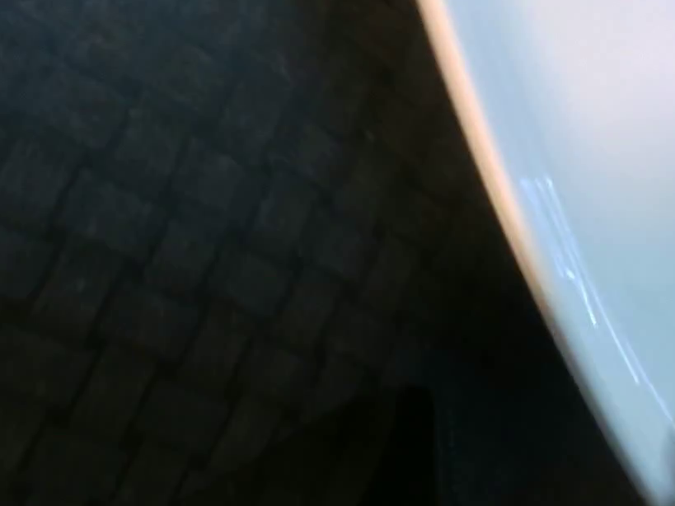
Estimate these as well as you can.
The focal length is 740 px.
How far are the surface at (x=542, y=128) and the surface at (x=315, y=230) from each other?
41 mm
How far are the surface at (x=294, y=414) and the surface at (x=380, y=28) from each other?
59 mm
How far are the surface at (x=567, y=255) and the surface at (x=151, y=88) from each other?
71 mm
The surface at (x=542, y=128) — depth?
118 mm
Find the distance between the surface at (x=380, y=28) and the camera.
108 mm
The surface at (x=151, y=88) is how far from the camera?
95 mm
